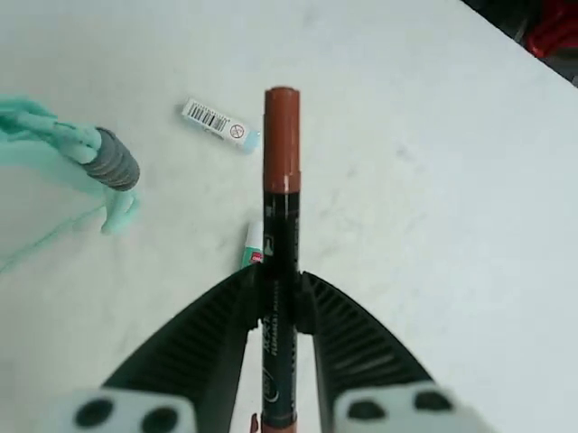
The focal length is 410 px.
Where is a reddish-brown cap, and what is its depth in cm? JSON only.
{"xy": [282, 175], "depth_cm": 11.9}
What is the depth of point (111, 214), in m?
0.288
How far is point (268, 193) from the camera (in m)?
0.121
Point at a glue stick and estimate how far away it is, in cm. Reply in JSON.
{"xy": [254, 244], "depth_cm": 30.6}
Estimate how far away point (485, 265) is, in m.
0.340
